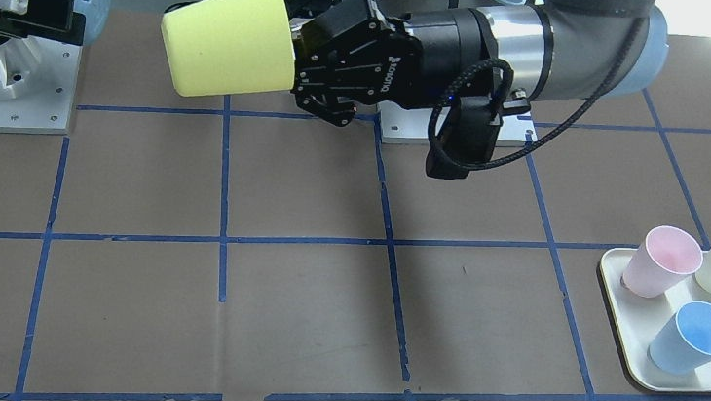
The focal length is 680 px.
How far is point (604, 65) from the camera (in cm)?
52.9
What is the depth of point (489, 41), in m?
0.516
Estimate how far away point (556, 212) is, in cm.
102.7
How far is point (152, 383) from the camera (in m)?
0.860
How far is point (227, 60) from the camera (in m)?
0.470
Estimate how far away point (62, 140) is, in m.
1.047
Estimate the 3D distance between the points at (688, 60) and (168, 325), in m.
1.039
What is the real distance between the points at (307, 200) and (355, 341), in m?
0.238
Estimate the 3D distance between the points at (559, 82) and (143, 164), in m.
0.652
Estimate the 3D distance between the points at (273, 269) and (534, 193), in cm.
42.6
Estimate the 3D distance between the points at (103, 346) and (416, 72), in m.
0.547
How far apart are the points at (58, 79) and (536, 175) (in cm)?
77.2
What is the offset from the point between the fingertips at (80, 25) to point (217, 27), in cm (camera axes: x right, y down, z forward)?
9.1, -0.2, 0.7
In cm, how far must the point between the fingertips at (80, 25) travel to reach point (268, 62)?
12.8
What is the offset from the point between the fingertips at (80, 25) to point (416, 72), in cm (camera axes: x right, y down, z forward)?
23.7, 1.2, 5.8
